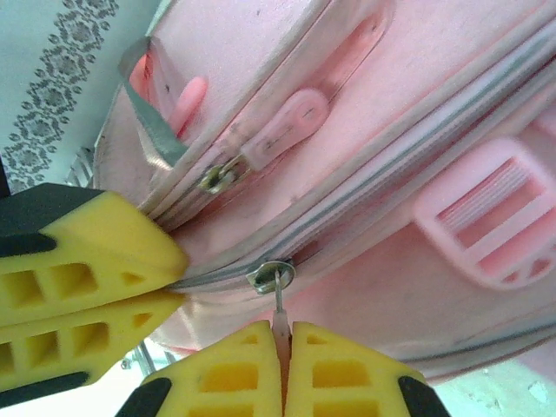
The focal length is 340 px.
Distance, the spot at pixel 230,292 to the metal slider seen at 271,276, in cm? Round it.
2 cm
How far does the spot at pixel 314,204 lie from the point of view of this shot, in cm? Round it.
9 cm
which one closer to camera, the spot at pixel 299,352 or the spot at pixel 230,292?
the spot at pixel 299,352
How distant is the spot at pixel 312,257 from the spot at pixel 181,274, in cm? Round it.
4 cm
